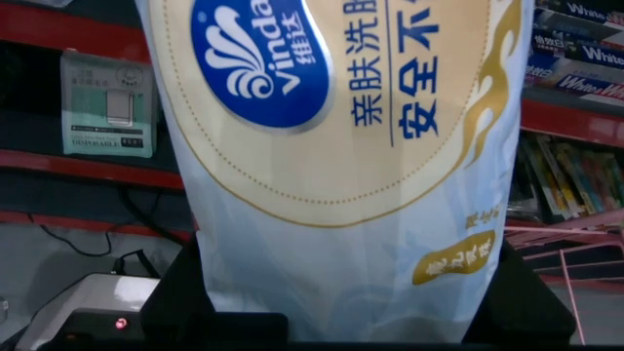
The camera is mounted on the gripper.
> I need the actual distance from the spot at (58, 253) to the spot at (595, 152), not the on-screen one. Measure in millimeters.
1668 mm.
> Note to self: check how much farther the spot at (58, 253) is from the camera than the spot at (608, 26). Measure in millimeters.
677 mm.
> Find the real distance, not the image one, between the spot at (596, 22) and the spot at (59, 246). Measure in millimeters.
1425 mm.
